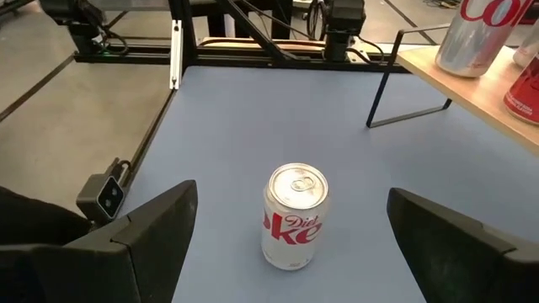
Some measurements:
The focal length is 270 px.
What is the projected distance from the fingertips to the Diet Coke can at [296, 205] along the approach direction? Still 11.3cm.
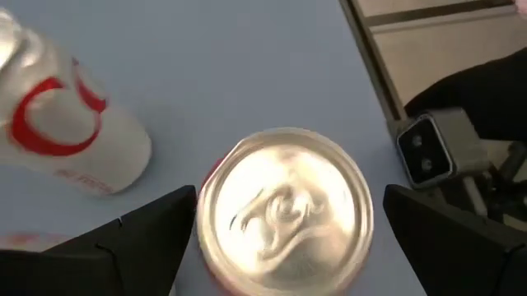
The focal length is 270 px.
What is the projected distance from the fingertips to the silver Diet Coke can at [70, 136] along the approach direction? Still 3.4cm.
